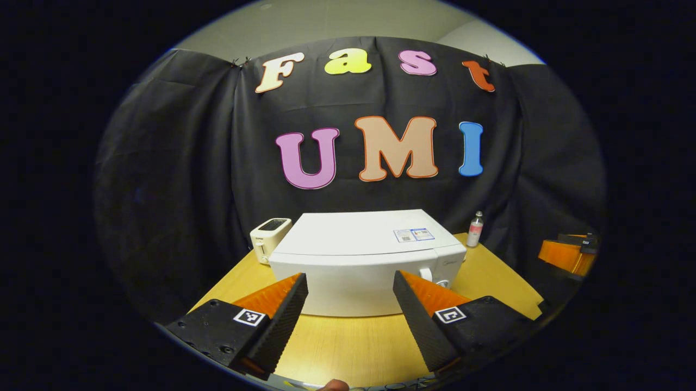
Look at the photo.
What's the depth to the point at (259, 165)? Roughly 78.9 centimeters.
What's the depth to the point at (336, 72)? Roughly 62.0 centimeters.
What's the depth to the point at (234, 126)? Roughly 73.2 centimeters.
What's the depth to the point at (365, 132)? Roughly 67.8 centimeters.
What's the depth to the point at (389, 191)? Roughly 73.3 centimeters.
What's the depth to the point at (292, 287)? Roughly 11.4 centimeters.
